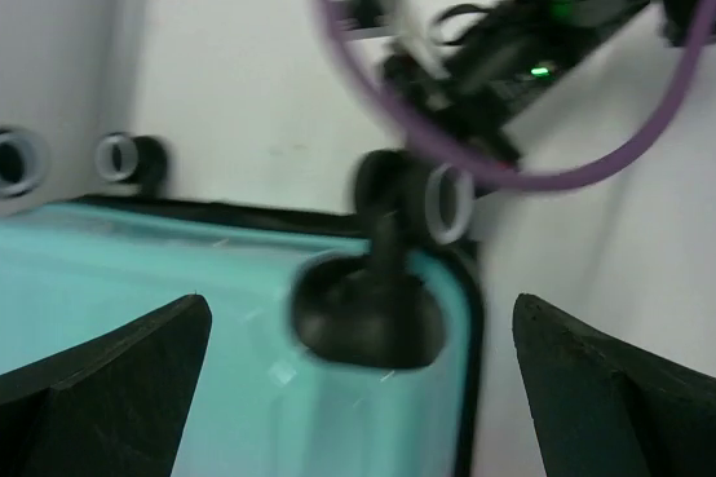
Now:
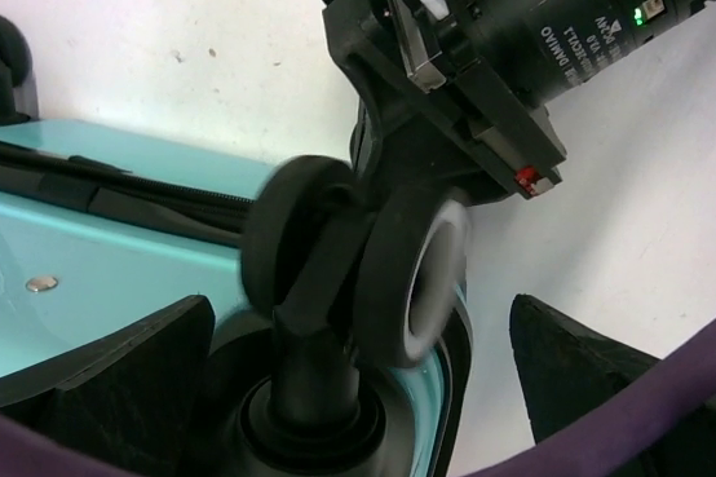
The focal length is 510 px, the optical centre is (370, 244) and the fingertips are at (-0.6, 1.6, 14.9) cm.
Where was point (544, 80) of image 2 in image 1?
[500, 111]
